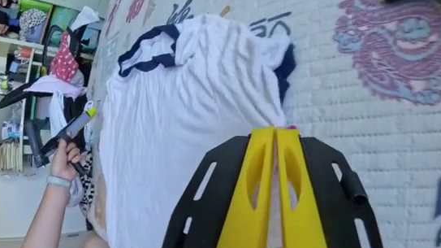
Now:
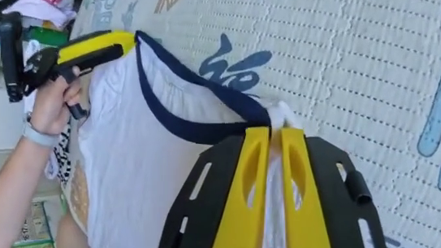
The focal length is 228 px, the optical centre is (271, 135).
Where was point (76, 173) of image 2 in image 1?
[98, 188]
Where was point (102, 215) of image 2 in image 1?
[117, 196]
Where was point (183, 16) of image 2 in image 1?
[156, 15]
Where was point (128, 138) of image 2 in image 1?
[131, 105]
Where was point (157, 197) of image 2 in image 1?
[148, 123]
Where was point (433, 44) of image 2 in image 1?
out of view
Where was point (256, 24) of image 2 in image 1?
out of view
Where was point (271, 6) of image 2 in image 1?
out of view
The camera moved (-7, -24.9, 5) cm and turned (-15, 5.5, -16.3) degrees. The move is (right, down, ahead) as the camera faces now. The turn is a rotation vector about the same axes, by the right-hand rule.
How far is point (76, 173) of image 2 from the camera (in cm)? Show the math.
Match in image 1: (98, 188)
Lens distortion: too large to triangulate
Depth ~ 47.5 cm
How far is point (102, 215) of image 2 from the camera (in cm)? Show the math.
Match in image 1: (117, 196)
Lens distortion: too large to triangulate
Depth ~ 37.7 cm
